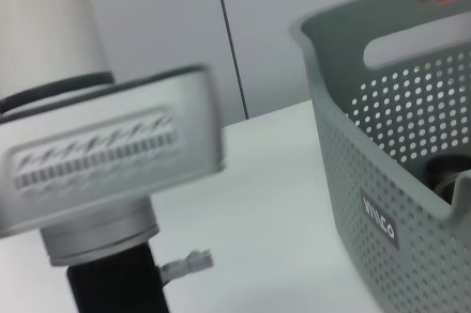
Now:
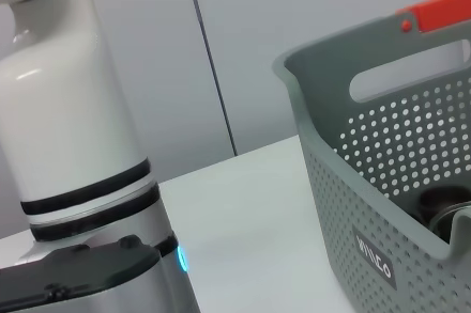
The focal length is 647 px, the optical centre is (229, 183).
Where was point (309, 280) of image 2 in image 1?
[315, 240]
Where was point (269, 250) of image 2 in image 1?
[277, 211]
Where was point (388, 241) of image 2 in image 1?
[393, 203]
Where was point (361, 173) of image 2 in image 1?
[371, 139]
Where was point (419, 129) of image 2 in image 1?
[429, 98]
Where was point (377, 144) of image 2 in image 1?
[387, 111]
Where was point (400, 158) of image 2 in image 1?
[410, 126]
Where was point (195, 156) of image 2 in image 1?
hidden
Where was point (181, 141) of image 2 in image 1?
hidden
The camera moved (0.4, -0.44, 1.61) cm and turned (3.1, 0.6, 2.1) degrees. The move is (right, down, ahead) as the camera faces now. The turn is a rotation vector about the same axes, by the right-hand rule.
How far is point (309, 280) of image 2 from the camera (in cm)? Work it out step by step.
Same point in image 1: (315, 240)
Lens distortion: small
Corrected for the turn = (315, 240) rotated by (-3.1, -0.6, -2.1) degrees = (311, 272)
Parallax in y = 272 - 280 = -8 px, too small to triangulate
Estimated depth ≈ 56.6 cm
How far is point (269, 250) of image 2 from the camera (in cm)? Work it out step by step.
Same point in image 1: (277, 211)
Lens distortion: small
Corrected for the turn = (277, 211) rotated by (-3.1, -0.6, -2.1) degrees = (272, 244)
Parallax in y = 244 - 250 = -6 px, too small to triangulate
Estimated depth ≈ 62.3 cm
